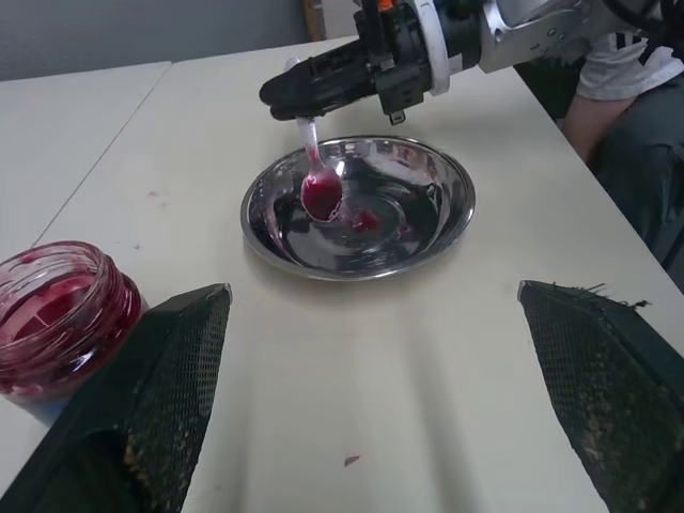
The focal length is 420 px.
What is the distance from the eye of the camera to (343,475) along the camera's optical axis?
0.581ft

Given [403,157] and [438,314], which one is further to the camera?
[403,157]

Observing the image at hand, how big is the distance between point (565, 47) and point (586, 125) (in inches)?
24.09

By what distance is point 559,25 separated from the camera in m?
0.26

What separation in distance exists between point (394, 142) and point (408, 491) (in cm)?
21.3

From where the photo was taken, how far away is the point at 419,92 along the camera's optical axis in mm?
280

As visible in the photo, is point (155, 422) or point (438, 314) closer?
point (155, 422)

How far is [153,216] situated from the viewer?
12.99 inches

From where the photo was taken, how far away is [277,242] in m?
0.27

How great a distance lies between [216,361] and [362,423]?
0.12 metres

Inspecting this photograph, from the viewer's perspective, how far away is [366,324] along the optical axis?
23.1cm

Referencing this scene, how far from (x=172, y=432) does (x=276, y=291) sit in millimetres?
191

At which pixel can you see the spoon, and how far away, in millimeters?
[315, 159], 290 millimeters

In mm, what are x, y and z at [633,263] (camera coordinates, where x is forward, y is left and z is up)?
(248, -173, -3)

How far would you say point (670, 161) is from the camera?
0.62 metres

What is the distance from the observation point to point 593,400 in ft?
0.24

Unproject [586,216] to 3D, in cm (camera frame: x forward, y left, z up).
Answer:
(27.9, -16.3, 2.8)

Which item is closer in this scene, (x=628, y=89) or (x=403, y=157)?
(x=403, y=157)
